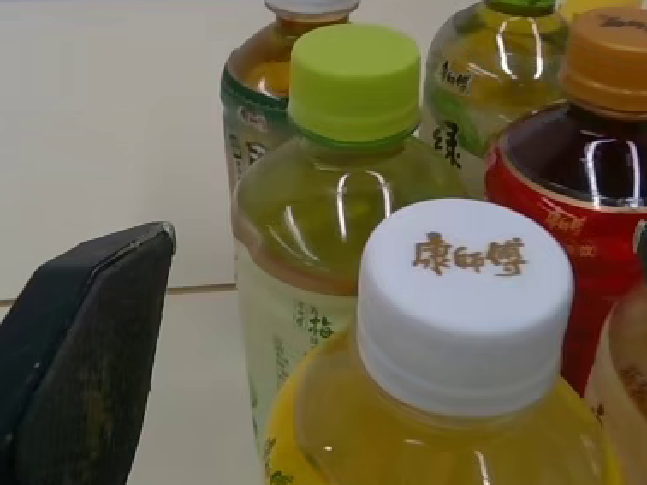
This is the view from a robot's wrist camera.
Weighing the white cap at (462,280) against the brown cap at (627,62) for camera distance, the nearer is the white cap.
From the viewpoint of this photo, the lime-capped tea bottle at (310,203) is 15.4 centimetres away.
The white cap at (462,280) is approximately 2.8 centimetres in width.
